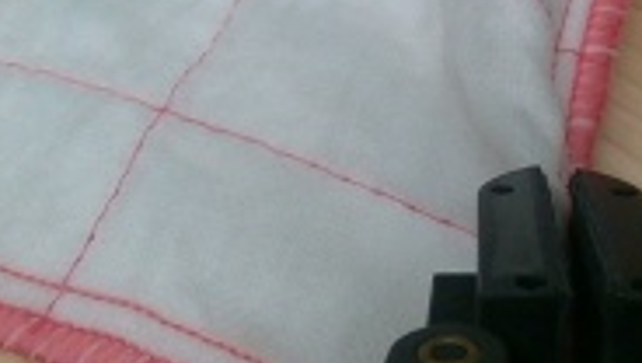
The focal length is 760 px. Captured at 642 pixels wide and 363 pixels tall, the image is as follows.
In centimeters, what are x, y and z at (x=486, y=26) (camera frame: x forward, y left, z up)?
(12.7, -2.8, 2.7)

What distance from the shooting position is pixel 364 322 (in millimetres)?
102

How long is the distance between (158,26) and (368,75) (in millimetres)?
43

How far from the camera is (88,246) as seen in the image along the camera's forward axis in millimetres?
118

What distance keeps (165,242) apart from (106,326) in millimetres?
14

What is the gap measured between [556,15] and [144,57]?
0.074 metres

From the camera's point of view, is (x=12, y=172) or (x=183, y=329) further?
(x=12, y=172)

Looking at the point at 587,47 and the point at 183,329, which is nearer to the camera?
the point at 183,329

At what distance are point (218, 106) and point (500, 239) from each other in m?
0.065

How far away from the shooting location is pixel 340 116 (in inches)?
4.99

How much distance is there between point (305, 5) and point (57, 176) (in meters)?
0.053

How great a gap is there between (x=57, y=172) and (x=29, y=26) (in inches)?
1.54

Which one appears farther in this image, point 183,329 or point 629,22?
point 629,22

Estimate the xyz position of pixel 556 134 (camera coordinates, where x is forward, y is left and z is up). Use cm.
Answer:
(11.5, -3.7, 0.7)

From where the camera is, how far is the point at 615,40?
13.8cm

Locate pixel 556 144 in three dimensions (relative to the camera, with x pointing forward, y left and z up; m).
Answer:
(0.114, -0.037, 0.006)

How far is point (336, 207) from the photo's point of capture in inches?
4.55

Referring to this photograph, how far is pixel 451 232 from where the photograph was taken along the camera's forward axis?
110 millimetres

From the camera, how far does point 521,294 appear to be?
7.1 centimetres

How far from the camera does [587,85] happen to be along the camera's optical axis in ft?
0.417

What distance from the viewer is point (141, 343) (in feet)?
0.348
